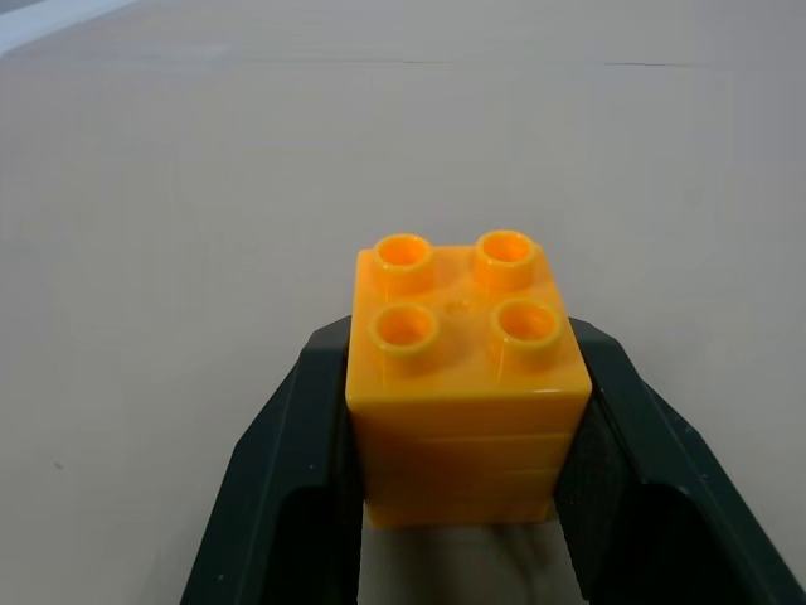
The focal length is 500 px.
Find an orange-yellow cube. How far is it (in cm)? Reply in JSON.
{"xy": [469, 383], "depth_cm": 6.4}
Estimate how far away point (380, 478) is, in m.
0.08
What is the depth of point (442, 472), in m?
0.07
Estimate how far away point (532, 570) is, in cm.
7.6
